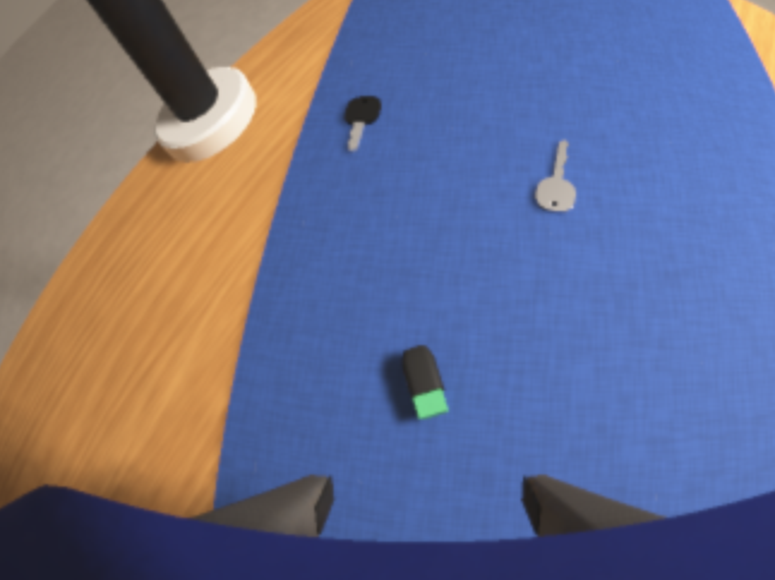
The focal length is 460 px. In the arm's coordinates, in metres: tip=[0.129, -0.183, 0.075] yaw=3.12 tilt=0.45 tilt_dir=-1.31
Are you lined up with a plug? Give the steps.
Plug: at (423, 382)
Going straight down, the gripper lands at: (459, 476)
Offset right in the picture: about -0.016 m
Offset up in the picture: about 0.047 m
Picture right, in the arm's axes = (cos(yaw), sin(yaw)) = (cos(3.12), sin(3.12)) = (-1.000, 0.022)
Picture up, in the arm's axes = (-sin(yaw), cos(yaw)) = (-0.022, -1.000)
Move = offset right * picture right + offset up * picture up = -0.016 * (-1.000, 0.022) + 0.047 * (-0.022, -1.000) = (0.015, -0.047) m
Goal = tip + move = (0.129, -0.183) + (0.015, -0.047) = (0.144, -0.230) m
Distance to move = sqrt(0.015^2 + (-0.047)^2) = 0.049 m
Lined up (within 0.02 m)? 0.049 >= 0.02, so no
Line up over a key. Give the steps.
Key: at (557, 188)
Going straight down, the gripper lands at: (459, 476)
Offset right in the picture: about 0.065 m
Offset up in the picture: about 0.161 m
Picture right, in the arm's axes = (cos(yaw), sin(yaw)) = (cos(3.12), sin(3.12)) = (-1.000, 0.022)
Picture up, in the arm's axes = (-sin(yaw), cos(yaw)) = (-0.022, -1.000)
Move = offset right * picture right + offset up * picture up = 0.065 * (-1.000, 0.022) + 0.161 * (-0.022, -1.000) = (-0.069, -0.160) m
Goal = tip + move = (0.129, -0.183) + (-0.069, -0.160) = (0.060, -0.343) m
Distance to move = sqrt((-0.069)^2 + (-0.160)^2) = 0.174 m
Lined up to begin with (within 0.02 m)? 0.174 >= 0.02, so no
